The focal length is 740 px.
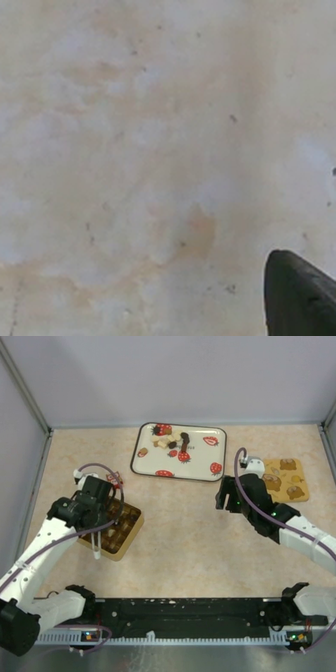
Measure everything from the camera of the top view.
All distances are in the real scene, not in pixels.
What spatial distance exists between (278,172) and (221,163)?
22 millimetres

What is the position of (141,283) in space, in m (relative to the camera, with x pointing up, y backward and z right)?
(-0.045, -0.289, -0.011)

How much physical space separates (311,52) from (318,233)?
6.9 cm

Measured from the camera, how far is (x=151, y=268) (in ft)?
0.948

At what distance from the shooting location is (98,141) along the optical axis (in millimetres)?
298

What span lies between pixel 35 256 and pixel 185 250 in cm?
6.2

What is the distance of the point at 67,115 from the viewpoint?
0.301m

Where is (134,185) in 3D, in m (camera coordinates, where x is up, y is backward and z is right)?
(-0.007, -0.293, -0.014)

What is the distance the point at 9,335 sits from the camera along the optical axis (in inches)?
11.68

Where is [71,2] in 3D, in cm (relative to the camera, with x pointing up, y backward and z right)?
(6.8, -30.5, -4.0)

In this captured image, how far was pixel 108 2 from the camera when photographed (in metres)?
0.303

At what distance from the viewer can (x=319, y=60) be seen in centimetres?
28.5

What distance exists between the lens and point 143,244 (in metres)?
0.291

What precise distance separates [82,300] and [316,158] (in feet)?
0.347

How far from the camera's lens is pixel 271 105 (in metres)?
0.287

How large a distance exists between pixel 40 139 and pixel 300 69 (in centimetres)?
10.7

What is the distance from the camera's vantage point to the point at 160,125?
0.963ft
